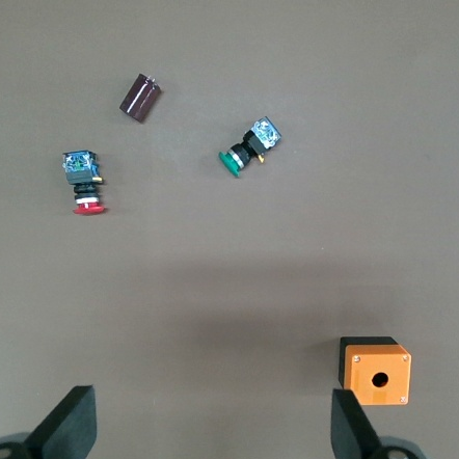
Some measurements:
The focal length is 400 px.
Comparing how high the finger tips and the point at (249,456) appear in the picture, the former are higher.
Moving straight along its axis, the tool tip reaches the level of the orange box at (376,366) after 34 cm.
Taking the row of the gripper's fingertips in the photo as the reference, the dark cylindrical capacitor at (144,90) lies above it.
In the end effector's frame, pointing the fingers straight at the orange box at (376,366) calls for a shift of 19 cm right and 13 cm down.
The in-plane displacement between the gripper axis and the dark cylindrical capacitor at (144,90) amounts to 11 cm left and 22 cm up.
